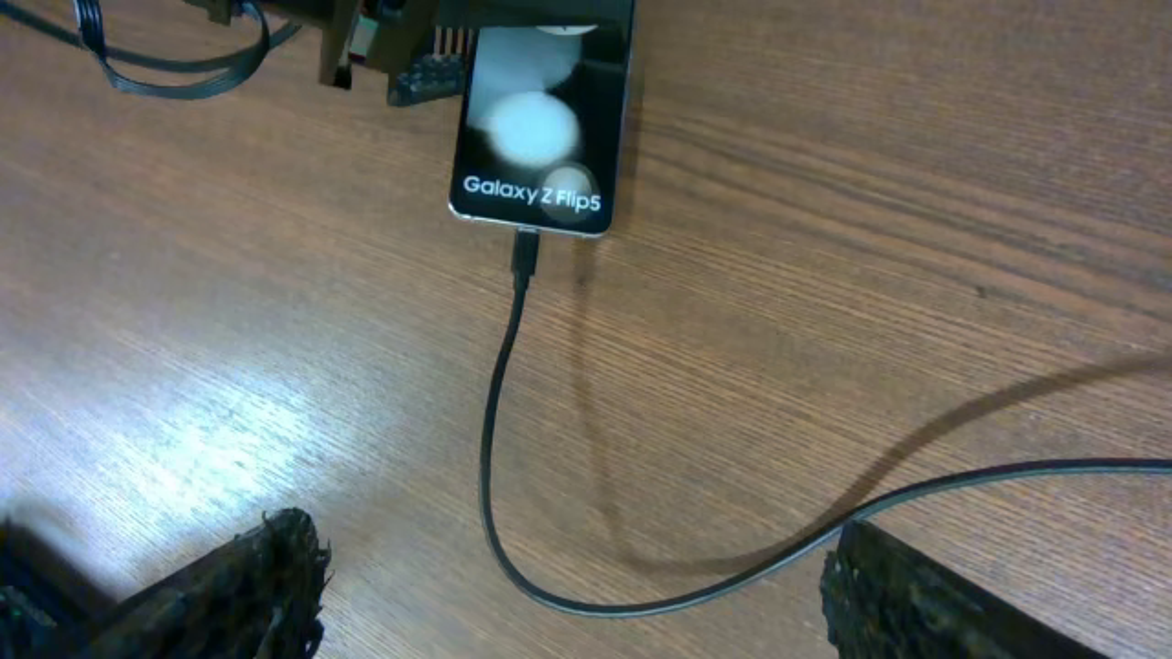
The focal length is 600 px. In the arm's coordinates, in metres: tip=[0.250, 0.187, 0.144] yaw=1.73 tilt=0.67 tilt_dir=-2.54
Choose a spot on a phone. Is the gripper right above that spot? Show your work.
Phone: at (542, 116)
Spot straight below the gripper: (706, 476)
Error right in the picture ≈ -0.063 m
Error up in the picture ≈ 0.155 m
Picture right, in the arm's axes = (cos(yaw), sin(yaw)) = (cos(1.73), sin(1.73)) = (-0.159, 0.987)
Picture up, in the arm's axes = (-sin(yaw), cos(yaw)) = (-0.987, -0.159)
Move = error right × picture right + error up × picture up = -0.063 × (-0.159, 0.987) + 0.155 × (-0.987, -0.159) = (-0.143, -0.087) m
Goal = tip + move = (0.250, 0.187) + (-0.143, -0.087) = (0.107, 0.100) m
Length of the move = √((-0.143)² + (-0.087)²) = 0.167 m
Lined up (within 0.02 m)? 0.167 ≥ 0.02, so no
